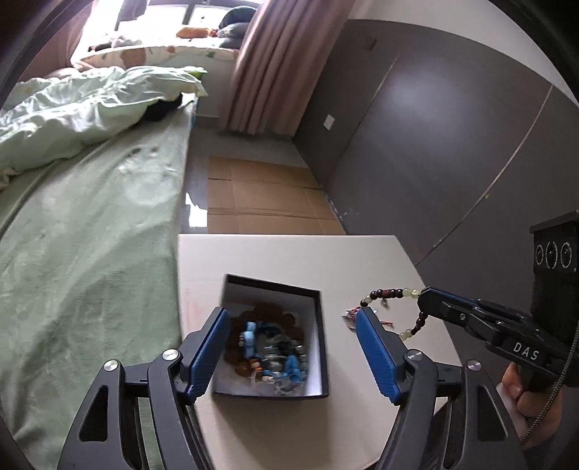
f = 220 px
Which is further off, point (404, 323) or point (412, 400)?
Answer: point (404, 323)
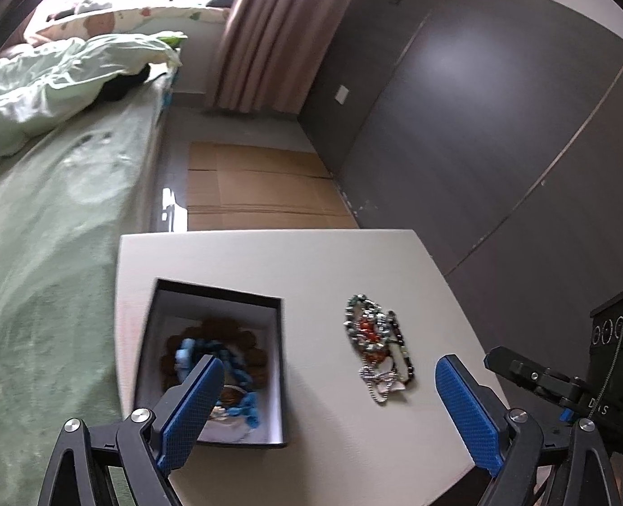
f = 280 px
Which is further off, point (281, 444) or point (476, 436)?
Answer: point (281, 444)
